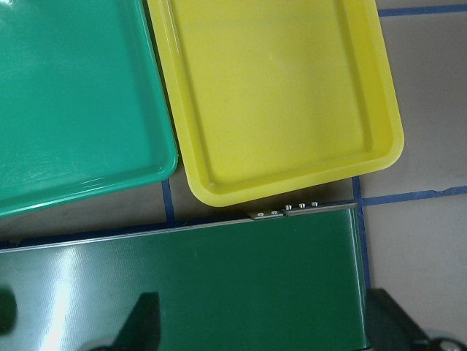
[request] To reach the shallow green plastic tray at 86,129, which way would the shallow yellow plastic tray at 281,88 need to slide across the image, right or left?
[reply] left
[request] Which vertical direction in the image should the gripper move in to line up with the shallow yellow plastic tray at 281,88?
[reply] up
